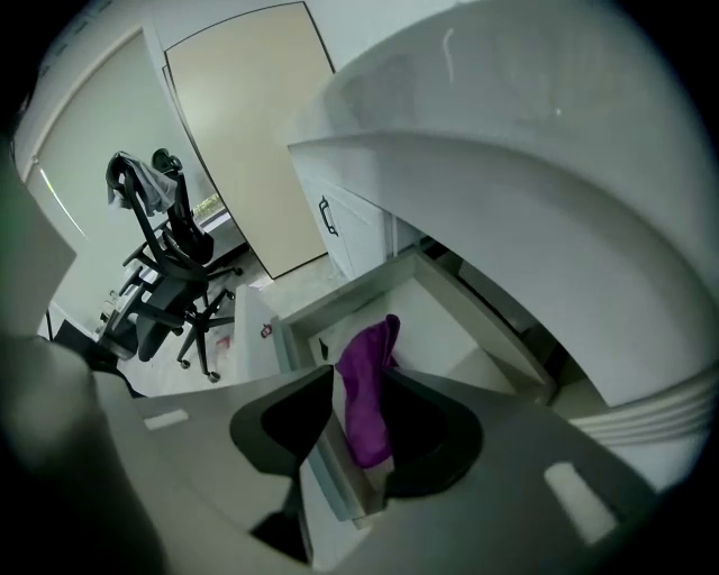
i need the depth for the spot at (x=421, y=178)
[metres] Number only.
0.122

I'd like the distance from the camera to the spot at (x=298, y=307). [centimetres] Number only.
100.2

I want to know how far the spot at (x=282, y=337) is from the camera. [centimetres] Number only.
19.2

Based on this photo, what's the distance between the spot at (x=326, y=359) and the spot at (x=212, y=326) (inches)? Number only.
43.6

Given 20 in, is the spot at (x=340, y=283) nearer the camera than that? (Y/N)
N

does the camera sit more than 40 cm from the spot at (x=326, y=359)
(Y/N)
N

